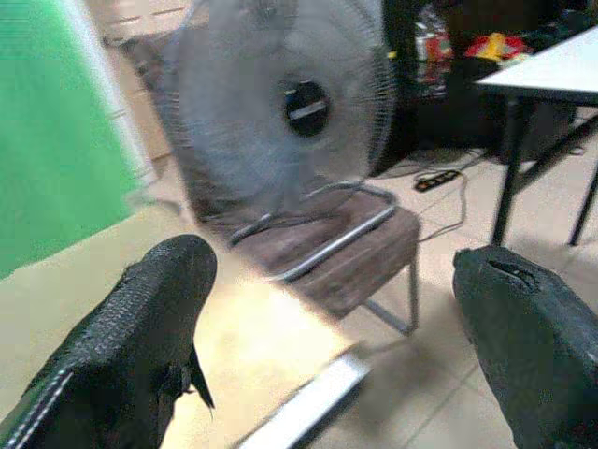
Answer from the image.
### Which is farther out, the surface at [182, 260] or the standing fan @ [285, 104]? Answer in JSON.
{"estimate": "standing fan @ [285, 104]"}

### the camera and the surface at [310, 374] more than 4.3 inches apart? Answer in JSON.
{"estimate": true}

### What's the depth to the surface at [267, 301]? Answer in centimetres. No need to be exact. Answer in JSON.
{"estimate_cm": 28}

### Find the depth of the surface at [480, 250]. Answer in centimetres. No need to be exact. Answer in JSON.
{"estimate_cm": 10}

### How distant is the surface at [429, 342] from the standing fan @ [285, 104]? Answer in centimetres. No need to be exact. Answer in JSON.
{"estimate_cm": 68}

